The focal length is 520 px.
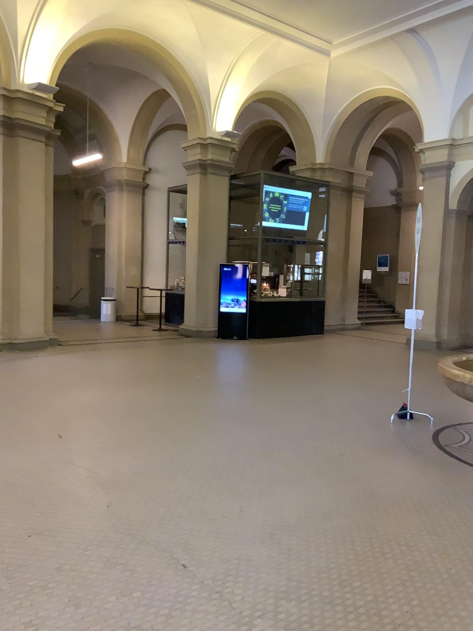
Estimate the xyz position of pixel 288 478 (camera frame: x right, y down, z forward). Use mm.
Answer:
(418, 1343, 4160)

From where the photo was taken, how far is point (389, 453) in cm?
478

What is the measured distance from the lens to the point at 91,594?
102 inches

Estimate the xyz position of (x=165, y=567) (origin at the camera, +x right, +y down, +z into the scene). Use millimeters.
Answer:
(-383, 1403, 2852)

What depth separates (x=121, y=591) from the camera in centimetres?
262

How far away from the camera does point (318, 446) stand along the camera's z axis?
4.92 metres

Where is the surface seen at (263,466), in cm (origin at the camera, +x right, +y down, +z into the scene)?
(24, 132, 440)

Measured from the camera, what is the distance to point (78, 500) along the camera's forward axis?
11.8 ft

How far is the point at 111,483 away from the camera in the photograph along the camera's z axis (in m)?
3.91

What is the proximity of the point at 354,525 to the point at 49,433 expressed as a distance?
2.94m

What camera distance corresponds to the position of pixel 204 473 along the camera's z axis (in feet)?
13.7

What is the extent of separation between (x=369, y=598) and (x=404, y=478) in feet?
5.68

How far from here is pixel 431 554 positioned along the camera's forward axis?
10.2ft

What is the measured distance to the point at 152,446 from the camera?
4738mm
